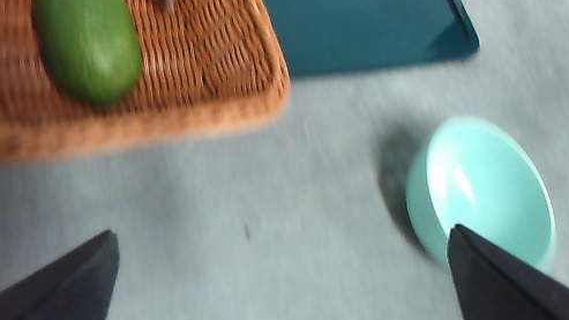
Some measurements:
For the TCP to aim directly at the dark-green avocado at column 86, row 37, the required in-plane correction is 10.9 centimetres to the left and 1.1 centimetres up.
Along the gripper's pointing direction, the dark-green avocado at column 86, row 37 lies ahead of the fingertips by 17.8 centimetres.
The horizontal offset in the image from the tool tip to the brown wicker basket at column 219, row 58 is 4.7 centimetres to the left.
